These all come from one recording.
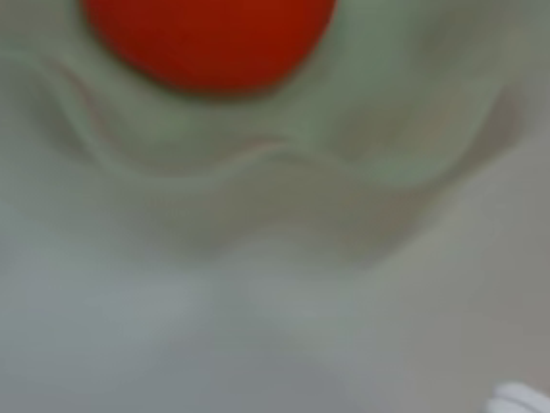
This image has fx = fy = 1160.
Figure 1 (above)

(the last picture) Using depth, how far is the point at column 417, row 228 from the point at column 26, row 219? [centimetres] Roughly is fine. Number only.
12
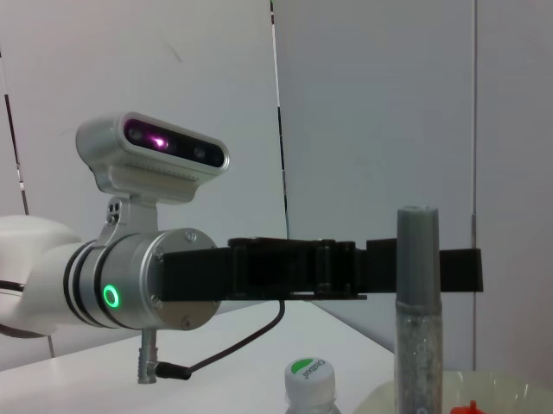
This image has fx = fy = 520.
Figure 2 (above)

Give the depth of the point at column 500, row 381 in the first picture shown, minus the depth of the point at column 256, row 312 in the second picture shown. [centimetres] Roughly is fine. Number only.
-54
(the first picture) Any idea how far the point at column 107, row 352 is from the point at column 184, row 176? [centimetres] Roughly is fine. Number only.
5
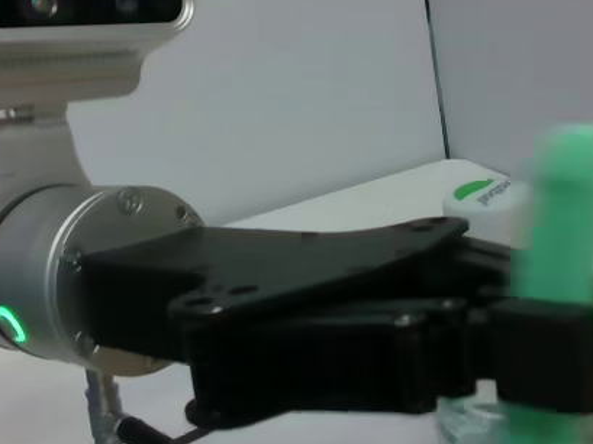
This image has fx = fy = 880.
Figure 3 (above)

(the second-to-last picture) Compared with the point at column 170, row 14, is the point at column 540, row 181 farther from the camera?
no
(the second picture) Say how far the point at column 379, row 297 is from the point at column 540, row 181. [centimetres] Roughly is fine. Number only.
31
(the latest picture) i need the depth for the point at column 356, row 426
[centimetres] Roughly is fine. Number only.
50
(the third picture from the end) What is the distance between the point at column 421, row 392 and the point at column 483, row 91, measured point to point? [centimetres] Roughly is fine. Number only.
9
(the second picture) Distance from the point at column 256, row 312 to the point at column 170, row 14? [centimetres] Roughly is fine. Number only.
49
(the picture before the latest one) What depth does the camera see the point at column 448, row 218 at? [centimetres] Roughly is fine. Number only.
60
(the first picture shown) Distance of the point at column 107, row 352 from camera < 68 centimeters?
yes
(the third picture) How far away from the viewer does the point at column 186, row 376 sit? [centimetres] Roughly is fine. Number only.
59
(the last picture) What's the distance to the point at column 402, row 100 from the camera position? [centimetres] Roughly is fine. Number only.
88
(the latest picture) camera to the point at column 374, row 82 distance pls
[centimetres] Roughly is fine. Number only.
86
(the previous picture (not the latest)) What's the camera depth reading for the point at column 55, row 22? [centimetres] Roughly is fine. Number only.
71
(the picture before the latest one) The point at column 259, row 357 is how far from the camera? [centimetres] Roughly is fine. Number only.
73
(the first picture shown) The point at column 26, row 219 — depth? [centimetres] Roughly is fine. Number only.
34
